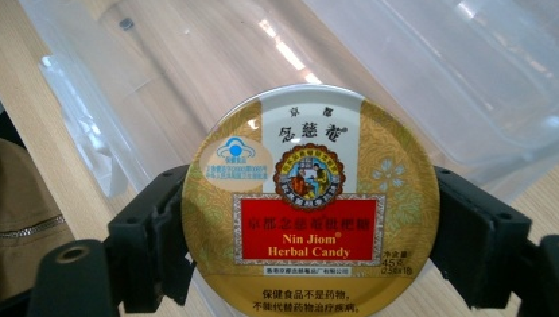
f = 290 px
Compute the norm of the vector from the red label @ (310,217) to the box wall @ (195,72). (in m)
About 0.220 metres

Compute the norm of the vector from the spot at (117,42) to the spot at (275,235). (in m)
About 0.273 metres

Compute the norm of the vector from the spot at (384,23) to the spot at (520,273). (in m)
About 0.247 metres

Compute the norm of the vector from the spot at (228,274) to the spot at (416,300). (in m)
About 0.186 metres

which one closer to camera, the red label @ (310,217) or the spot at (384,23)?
The red label @ (310,217)

